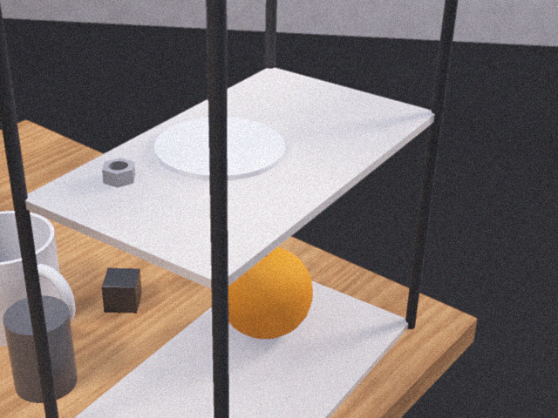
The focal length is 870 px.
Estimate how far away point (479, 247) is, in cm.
243.1
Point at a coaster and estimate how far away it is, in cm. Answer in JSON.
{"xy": [244, 149], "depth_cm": 59.3}
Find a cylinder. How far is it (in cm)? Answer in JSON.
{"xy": [26, 351], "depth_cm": 64.9}
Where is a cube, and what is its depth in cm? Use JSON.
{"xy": [121, 290], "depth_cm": 76.1}
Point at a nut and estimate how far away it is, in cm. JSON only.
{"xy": [119, 172], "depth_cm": 54.7}
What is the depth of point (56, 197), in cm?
54.0
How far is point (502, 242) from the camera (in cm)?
245.7
